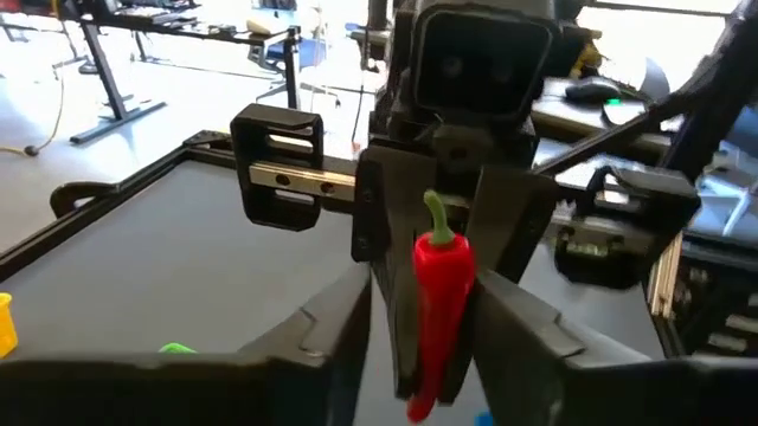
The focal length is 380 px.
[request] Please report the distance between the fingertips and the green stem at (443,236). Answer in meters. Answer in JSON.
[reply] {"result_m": 0.022}
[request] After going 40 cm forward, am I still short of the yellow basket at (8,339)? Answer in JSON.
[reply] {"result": false}
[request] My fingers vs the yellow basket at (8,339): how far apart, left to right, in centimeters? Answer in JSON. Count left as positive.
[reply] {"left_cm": 36.0}
